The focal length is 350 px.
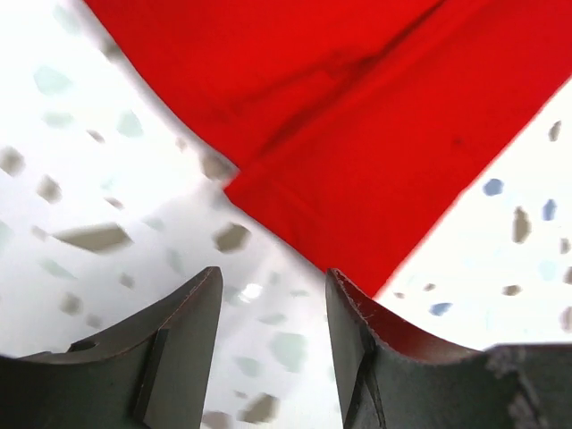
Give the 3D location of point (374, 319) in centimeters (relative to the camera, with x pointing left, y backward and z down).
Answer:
(-2.1, -8.9, 2.6)

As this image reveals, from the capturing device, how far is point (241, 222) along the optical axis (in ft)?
0.625

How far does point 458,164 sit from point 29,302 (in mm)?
248

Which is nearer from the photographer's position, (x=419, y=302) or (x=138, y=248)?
(x=138, y=248)

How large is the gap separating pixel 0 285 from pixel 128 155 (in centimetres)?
8.8

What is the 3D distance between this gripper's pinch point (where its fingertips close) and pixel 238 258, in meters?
0.050

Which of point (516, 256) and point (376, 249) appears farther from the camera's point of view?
point (516, 256)

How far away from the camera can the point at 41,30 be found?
15.7cm

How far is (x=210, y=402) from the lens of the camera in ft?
0.658

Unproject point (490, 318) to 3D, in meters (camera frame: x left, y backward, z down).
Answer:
(-0.139, -0.241, 0.071)

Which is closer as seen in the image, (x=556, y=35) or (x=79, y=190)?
(x=79, y=190)

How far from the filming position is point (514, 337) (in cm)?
24.9

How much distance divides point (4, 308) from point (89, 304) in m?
0.038

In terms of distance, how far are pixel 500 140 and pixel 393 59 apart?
0.293 ft

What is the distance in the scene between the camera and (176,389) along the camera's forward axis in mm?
87

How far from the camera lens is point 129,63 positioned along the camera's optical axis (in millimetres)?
167

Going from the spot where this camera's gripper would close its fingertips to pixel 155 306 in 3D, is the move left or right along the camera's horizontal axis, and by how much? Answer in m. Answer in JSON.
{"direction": "left", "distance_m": 0.031}

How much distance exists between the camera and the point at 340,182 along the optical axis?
19.5 centimetres

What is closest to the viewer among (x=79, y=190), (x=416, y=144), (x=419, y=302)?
(x=79, y=190)

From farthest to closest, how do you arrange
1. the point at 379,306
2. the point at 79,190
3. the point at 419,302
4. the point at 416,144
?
the point at 419,302
the point at 416,144
the point at 79,190
the point at 379,306

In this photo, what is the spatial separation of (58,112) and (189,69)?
0.064 metres

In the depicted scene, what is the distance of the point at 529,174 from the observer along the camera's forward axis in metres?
0.233

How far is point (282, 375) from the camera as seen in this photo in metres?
0.209

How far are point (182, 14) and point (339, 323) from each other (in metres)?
0.157

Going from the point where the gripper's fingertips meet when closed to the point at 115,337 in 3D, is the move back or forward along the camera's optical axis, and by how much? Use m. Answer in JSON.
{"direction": "back", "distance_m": 0.071}

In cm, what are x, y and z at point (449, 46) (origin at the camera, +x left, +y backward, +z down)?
(-9.2, -20.1, -10.0)

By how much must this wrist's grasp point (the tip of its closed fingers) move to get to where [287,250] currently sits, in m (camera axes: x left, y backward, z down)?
(-0.006, -0.051, -0.005)
